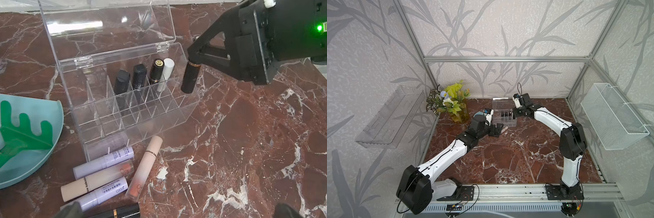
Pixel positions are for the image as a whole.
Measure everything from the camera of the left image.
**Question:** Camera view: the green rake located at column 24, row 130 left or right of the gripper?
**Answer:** left

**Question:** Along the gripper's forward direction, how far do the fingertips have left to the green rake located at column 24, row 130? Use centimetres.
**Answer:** 15.8 cm

